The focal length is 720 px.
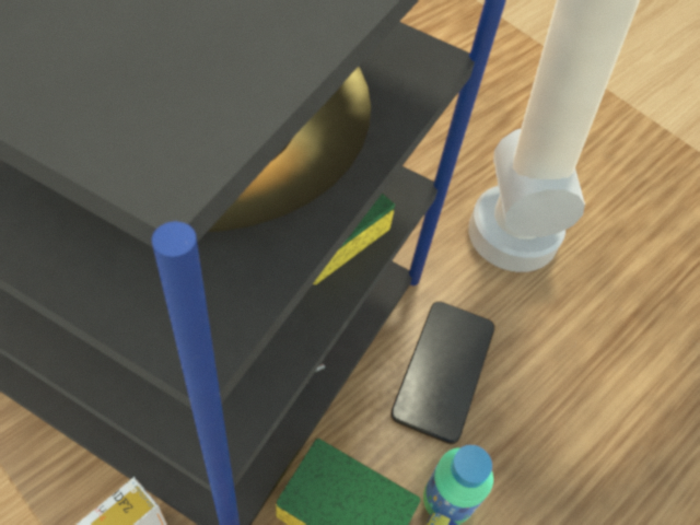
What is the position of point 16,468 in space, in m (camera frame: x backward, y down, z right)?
(-0.619, 0.177, -0.285)

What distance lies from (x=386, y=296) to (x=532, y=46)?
1.564ft

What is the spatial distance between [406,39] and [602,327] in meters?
0.392

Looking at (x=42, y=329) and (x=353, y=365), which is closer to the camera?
(x=42, y=329)

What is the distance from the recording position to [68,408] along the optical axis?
638 millimetres

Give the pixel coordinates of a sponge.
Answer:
(342, 492)

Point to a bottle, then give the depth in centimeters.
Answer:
(459, 483), 56.3 centimeters

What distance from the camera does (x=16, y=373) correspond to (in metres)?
0.652

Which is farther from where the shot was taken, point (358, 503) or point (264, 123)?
point (358, 503)

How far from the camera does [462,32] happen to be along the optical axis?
100.1 cm

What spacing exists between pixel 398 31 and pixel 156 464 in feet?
1.332

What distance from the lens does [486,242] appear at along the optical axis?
765mm

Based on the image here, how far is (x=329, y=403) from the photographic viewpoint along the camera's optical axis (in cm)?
66.6

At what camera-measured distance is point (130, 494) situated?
1.756 ft

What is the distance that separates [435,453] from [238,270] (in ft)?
1.117

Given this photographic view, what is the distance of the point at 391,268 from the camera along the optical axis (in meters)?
0.752

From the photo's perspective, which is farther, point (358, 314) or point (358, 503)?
point (358, 314)

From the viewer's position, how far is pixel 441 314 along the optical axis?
73.3 cm

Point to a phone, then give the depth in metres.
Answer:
(443, 373), 0.696 metres

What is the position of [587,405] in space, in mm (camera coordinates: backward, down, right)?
(-699, 138, 230)
